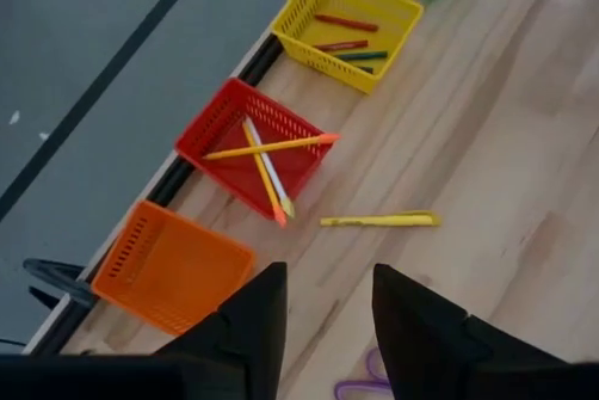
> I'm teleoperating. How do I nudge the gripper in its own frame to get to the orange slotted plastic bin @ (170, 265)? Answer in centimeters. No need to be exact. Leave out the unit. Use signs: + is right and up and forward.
-17, -16, 32
